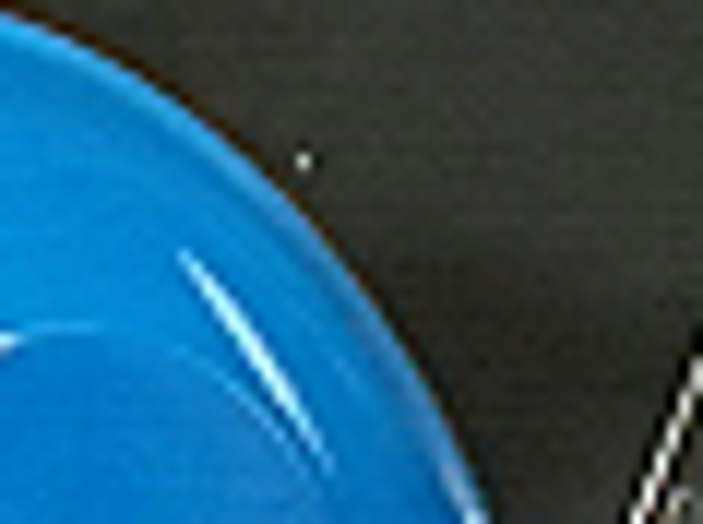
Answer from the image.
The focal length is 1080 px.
Could you figure out which of the spot at pixel (291, 446) and the spot at pixel (458, 387) is farther away? Answer in a sentence.
=> The spot at pixel (458, 387) is the more distant one.
Length of the straight line joining the spot at pixel (458, 387) and the spot at pixel (291, 470)? Tell me briefly.
=> Estimated: 238 mm.
distance from camera to the spot at pixel (375, 244)? Tell me briefly.
=> Somewhere near 425 mm.
Roughly how far is the spot at pixel (363, 148) from the spot at pixel (53, 446) in the actual scene? Answer in a sentence.
=> The distance is about 267 mm.
